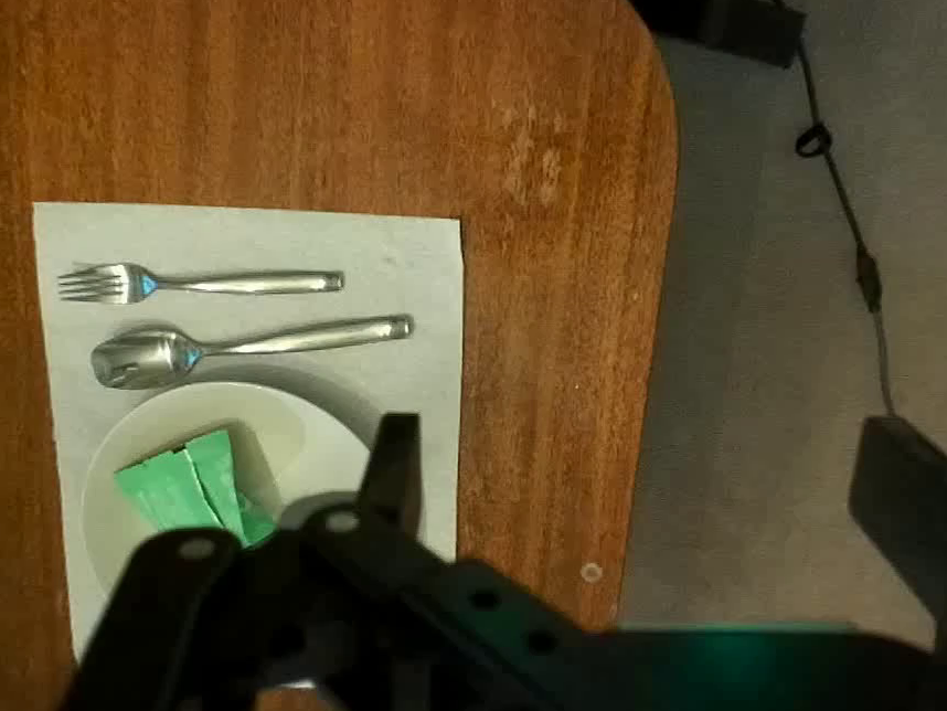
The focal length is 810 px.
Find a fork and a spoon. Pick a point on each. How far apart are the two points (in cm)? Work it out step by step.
Fork: pixel (119, 282), depth: about 53.2 cm
Spoon: pixel (145, 359), depth: about 53.5 cm
Offset in the image plane: about 5.3 cm
Depth offset = 53.5 - 53.2 = 0.3 cm
Total distance = sqrt(offset in the image plane^2 + depth offset^2) = sqrt(5.3^2 + 0.3^2) = 5.3 cm
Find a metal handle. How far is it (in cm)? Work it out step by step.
Pixel: (380, 329)
Edges: (207, 351), (413, 325)
Span in pixels = sqrt((413 - 207)^2 + (351 - 325)^2) = 208 px
Physical span: about 13.8 cm
Depth = focal length * physical span / span in pixels = 810 * 13.8 / 208 = 53.7 cm
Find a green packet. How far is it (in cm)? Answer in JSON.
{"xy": [179, 486], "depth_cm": 54.0}
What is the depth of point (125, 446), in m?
0.548
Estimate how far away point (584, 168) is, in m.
0.504
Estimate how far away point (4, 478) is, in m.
0.578
